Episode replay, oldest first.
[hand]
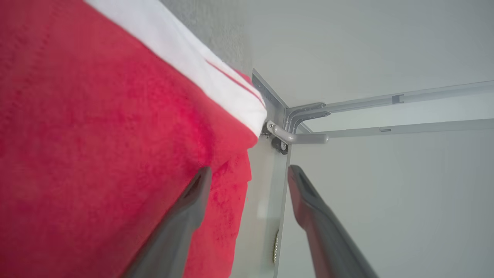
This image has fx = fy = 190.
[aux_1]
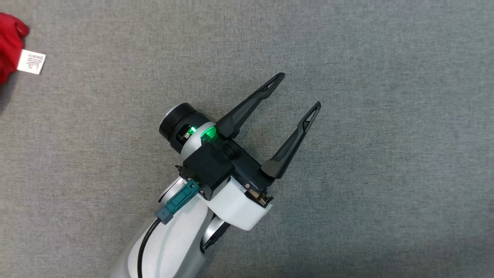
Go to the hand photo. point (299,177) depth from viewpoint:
3.6 inches
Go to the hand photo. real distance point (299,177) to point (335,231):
1.2 inches
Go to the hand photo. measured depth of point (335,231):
2.5 inches
